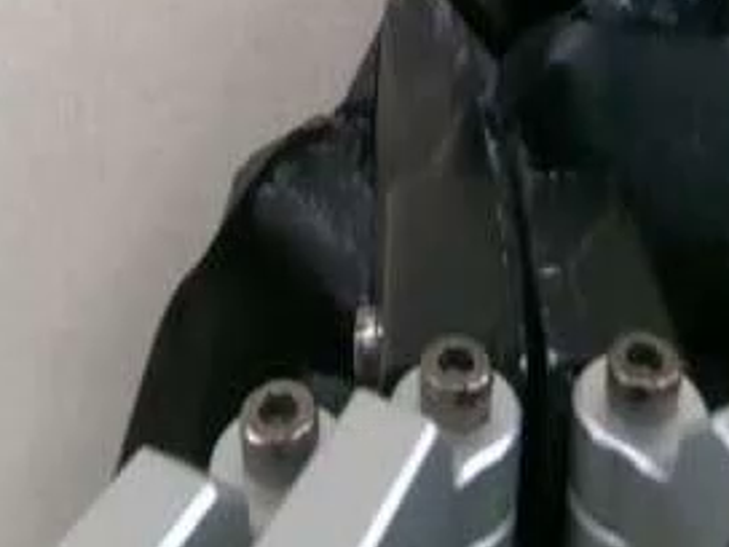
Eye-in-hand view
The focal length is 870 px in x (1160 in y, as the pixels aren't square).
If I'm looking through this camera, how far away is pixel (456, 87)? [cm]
13.3 centimetres, roughly.
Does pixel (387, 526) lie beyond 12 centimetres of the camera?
no
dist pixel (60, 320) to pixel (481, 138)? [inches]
roughly 6.5 inches
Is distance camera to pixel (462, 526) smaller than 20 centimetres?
yes
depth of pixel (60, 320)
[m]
Estimated at 0.253 metres.
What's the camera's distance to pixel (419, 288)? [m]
Somewhere near 0.106 metres.
